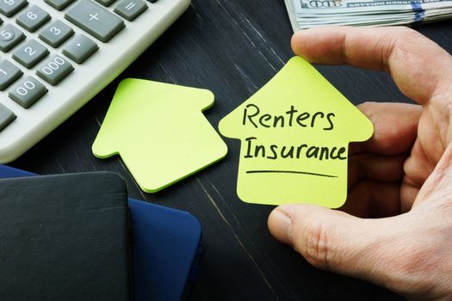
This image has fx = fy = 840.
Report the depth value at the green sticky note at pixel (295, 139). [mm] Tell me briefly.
Roughly 369 millimeters.
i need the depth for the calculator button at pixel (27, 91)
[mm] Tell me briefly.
Around 397 millimeters.
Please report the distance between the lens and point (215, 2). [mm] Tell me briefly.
Somewhere near 455 millimeters.
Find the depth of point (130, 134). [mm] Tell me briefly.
Around 406 millimeters.
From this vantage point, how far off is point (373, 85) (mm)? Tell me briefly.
Depth: 422 millimeters.
